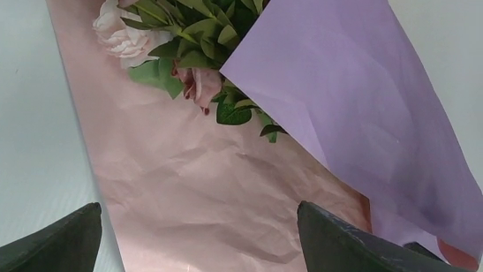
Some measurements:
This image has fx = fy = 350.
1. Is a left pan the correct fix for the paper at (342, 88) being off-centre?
no
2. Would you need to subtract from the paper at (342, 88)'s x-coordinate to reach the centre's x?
yes
